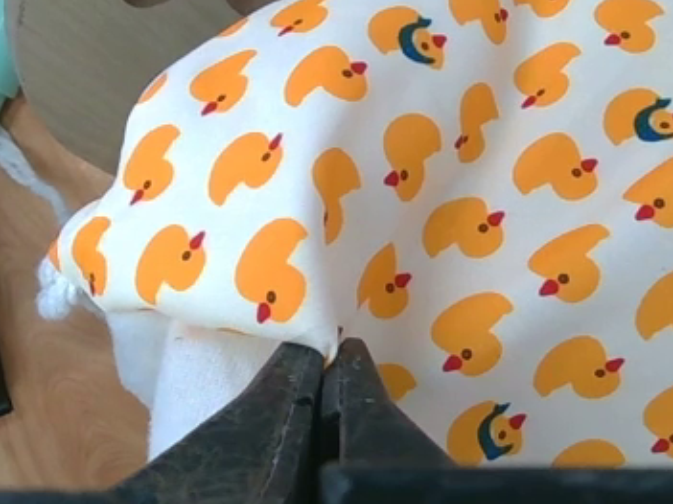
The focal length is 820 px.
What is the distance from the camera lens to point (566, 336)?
0.167 metres

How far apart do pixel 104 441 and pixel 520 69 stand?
0.327 m

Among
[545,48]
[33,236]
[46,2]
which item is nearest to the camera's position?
[545,48]

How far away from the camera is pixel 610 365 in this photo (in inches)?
6.64

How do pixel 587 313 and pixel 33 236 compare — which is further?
pixel 33 236

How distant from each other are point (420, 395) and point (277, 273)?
4.4cm

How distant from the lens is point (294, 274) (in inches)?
5.71

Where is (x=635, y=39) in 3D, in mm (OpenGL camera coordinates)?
(68, 48, -183)

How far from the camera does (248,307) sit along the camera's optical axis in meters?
0.146

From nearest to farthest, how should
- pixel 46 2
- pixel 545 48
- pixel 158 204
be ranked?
pixel 158 204
pixel 545 48
pixel 46 2

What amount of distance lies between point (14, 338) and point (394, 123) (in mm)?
352

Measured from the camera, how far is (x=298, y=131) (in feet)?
0.509

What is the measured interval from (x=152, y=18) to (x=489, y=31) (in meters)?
0.115

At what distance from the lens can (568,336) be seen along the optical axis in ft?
0.549

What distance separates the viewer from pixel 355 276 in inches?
6.22

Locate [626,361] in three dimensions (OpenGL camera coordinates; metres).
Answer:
(0.060, -0.023, -0.169)

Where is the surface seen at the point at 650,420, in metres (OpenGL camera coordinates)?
(0.066, -0.036, -0.171)

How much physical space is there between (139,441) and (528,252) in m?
0.307

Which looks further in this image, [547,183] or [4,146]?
[4,146]

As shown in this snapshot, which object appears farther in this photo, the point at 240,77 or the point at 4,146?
the point at 4,146

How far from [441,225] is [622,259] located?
3.7cm

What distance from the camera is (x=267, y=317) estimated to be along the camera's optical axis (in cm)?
14.5

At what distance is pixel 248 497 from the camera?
0.254 feet
